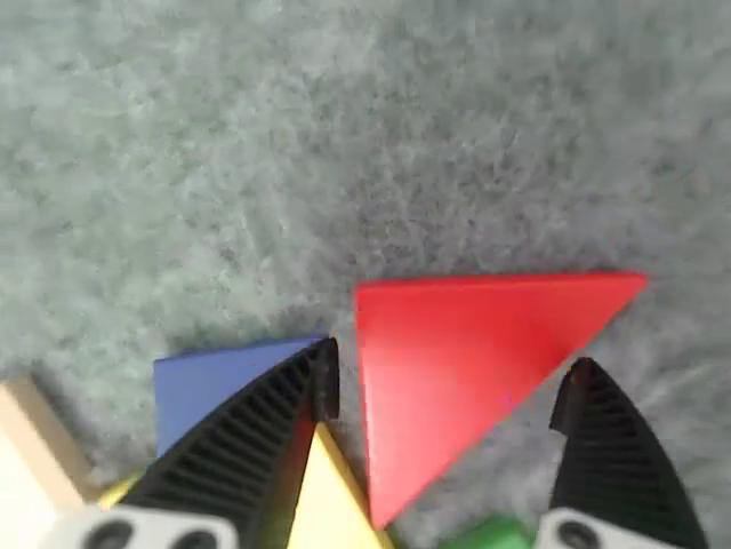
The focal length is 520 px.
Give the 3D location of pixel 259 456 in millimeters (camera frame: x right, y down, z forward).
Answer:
(-17, 32, 89)

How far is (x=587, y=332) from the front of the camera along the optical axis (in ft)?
0.378

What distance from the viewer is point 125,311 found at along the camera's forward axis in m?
0.148

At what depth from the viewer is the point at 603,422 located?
0.099m

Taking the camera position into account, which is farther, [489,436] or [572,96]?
[489,436]

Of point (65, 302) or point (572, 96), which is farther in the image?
point (65, 302)

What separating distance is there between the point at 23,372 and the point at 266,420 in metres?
0.102

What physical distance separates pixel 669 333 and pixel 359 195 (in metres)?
0.085

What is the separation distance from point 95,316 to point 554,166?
0.131 m

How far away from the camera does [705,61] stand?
4.62 inches

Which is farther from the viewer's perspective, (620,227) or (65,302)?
(65,302)

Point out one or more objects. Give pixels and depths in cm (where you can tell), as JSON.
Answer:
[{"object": "red triangle", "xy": [458, 344]}, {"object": "purple triangle", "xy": [211, 383], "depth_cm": 14.0}]

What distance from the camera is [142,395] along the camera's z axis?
15.4cm

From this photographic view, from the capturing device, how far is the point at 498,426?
0.469 feet

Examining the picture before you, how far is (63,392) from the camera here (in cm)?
15.7

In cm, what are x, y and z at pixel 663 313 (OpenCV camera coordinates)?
(7.6, 1.1, 13.0)

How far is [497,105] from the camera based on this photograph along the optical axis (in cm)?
12.5

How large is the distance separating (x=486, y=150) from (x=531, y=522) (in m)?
0.104
